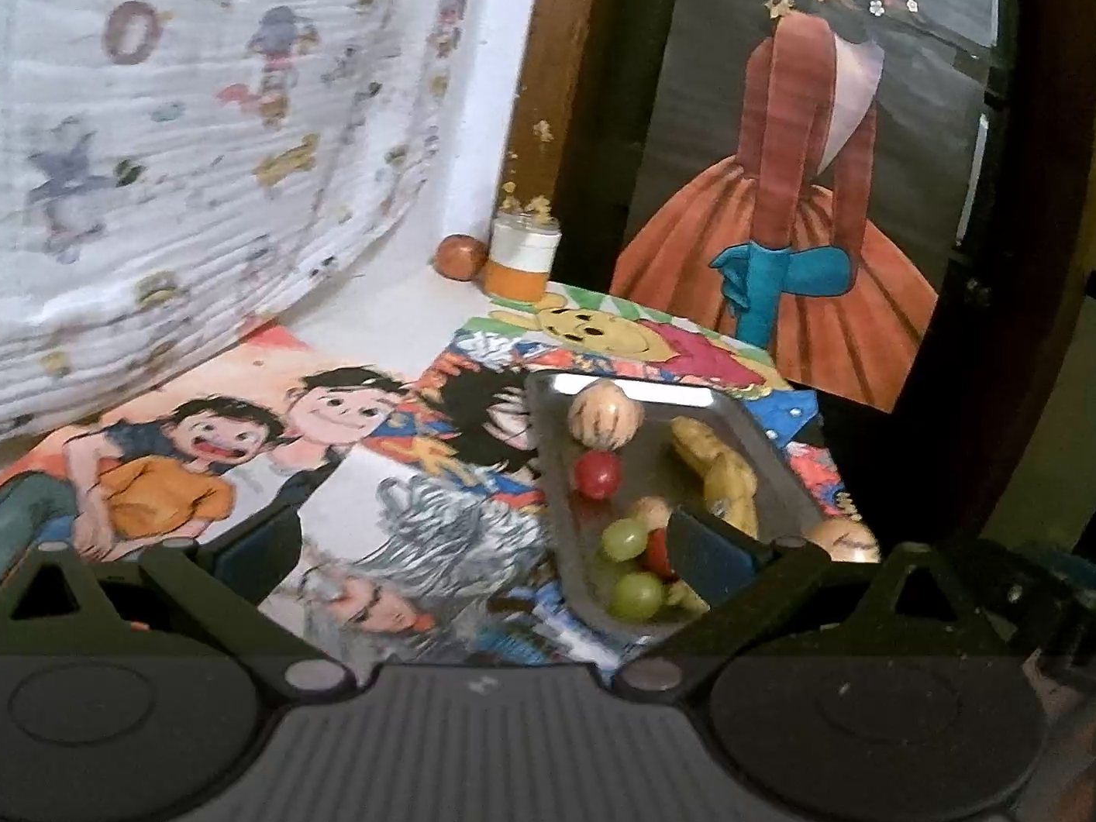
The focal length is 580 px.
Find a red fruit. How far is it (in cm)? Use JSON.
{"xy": [596, 473], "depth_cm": 34.4}
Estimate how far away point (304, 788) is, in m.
0.04
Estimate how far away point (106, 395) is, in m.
0.28
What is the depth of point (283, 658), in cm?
6.1
